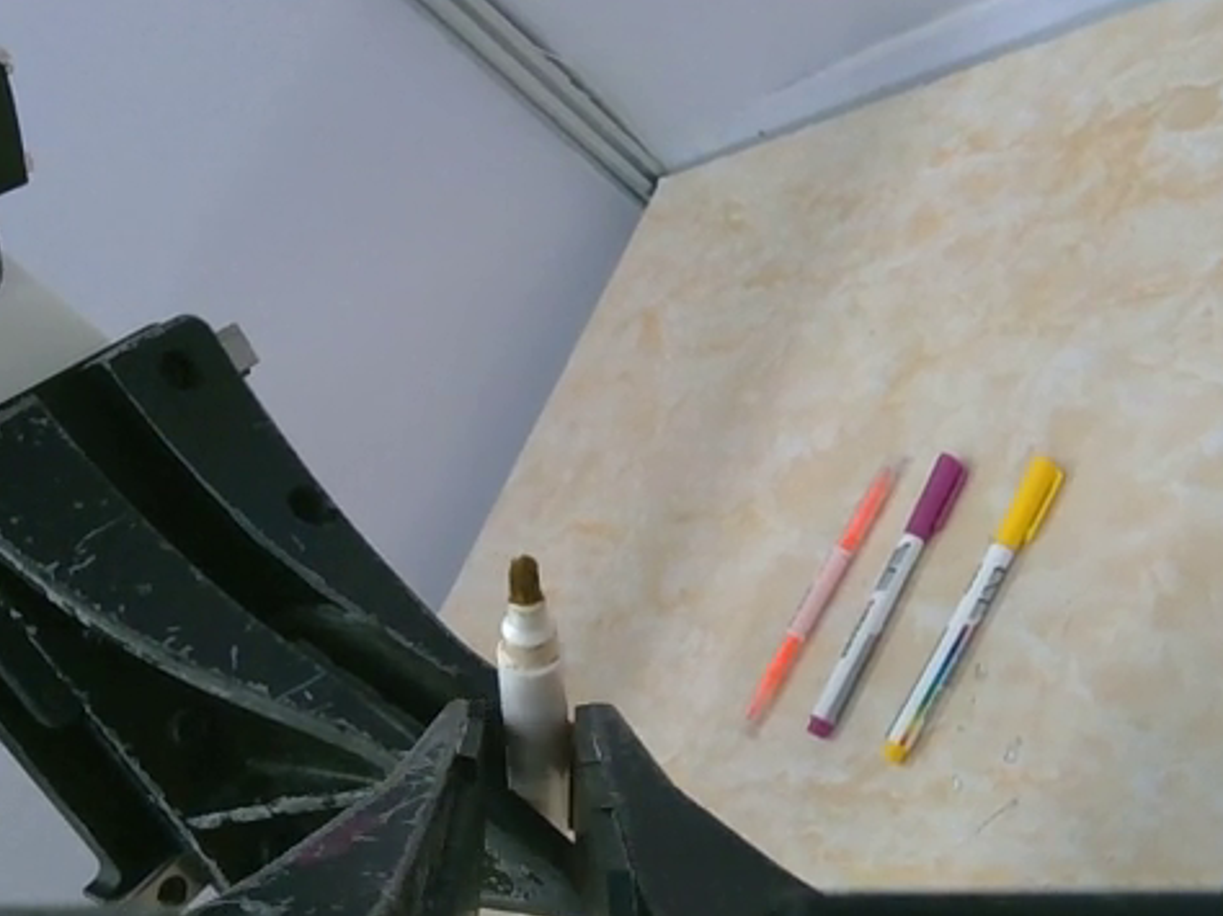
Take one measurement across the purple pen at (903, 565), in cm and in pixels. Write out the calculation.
Physical span: about 13.9 cm
Opposite edges: (819, 736), (956, 459)
Span in the image = sqrt((956 - 819)^2 + (736 - 459)^2) = 309 px
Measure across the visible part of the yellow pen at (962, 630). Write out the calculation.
Physical span: about 13.9 cm
Opposite edges: (893, 762), (1051, 463)
Span in the image = sqrt((1051 - 893)^2 + (762 - 463)^2) = 338 px
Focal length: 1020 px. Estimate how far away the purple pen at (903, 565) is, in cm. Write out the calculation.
Distance = focal length * physical span / span in the image = 1020 * 13.9 / 309 = 45.9 cm
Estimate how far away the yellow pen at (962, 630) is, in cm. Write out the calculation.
Distance = focal length * physical span / span in the image = 1020 * 13.9 / 338 = 41.9 cm
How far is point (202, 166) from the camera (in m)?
0.74
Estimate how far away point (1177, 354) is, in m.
0.40
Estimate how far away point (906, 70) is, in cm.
65.1
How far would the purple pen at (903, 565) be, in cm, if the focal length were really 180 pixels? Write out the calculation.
Distance = focal length * physical span / span in the image = 180 * 13.9 / 309 = 8.1 cm
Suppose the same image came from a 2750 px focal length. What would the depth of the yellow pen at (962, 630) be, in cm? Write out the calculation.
Distance = focal length * physical span / span in the image = 2750 * 13.9 / 338 = 113.1 cm
